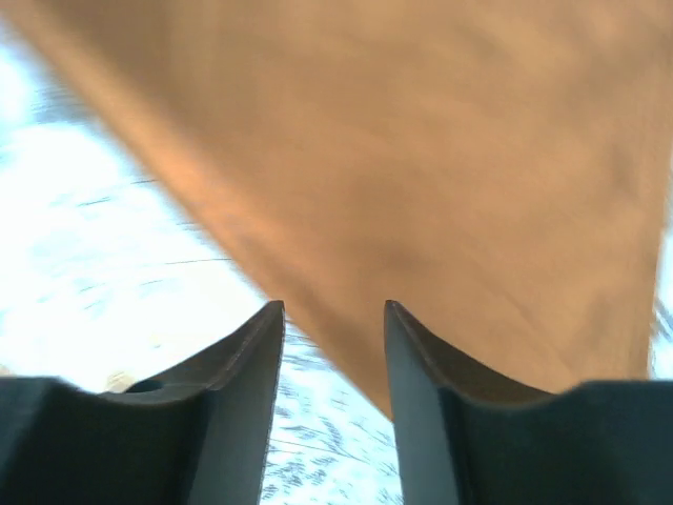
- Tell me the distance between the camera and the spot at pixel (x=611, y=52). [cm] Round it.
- 19 centimetres
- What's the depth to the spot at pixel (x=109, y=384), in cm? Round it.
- 30 centimetres
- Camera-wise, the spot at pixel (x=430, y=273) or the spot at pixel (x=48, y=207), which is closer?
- The spot at pixel (x=430, y=273)
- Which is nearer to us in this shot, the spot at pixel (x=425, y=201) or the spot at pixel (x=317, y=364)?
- The spot at pixel (x=425, y=201)
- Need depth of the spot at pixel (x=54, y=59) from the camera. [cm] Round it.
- 24 centimetres
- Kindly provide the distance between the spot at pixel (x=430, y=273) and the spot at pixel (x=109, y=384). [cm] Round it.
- 24 centimetres
